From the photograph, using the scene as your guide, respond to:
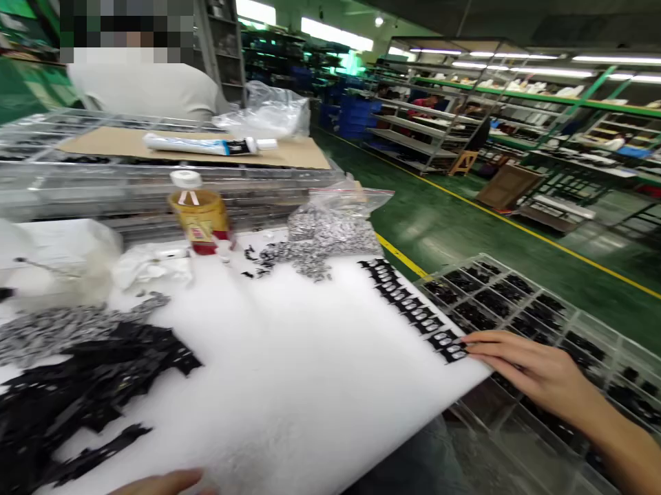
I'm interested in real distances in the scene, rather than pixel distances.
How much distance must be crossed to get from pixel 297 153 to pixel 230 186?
0.577 ft

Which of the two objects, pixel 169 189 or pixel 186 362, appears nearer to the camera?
pixel 186 362

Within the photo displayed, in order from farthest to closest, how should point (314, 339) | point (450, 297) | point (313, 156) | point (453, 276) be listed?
1. point (453, 276)
2. point (450, 297)
3. point (313, 156)
4. point (314, 339)

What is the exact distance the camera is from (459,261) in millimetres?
1665

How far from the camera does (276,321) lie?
30.3 cm

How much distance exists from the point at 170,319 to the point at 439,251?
72.14 inches

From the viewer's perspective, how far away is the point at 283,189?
0.435m

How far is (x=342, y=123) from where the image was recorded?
3984 mm

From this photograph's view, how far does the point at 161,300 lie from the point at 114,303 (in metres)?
0.056

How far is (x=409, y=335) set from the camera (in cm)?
30.8

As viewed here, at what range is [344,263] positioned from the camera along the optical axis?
1.346 ft

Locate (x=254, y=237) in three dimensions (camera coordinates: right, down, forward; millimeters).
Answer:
(-157, -28, 463)

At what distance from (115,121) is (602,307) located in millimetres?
3125

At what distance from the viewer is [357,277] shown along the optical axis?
38.4cm

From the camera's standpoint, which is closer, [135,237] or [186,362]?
[186,362]

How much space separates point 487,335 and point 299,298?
275mm

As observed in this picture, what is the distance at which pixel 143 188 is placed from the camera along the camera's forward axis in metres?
0.356

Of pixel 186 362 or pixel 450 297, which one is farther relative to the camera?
pixel 450 297

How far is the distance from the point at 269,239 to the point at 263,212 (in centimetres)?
7.5

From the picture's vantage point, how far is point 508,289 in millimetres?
681

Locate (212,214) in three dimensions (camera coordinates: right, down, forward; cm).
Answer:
(-17.2, -6.4, 32.9)

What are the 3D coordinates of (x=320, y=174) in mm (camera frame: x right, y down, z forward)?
(-18, -191, 434)

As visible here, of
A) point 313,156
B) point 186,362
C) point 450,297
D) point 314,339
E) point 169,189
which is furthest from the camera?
point 450,297
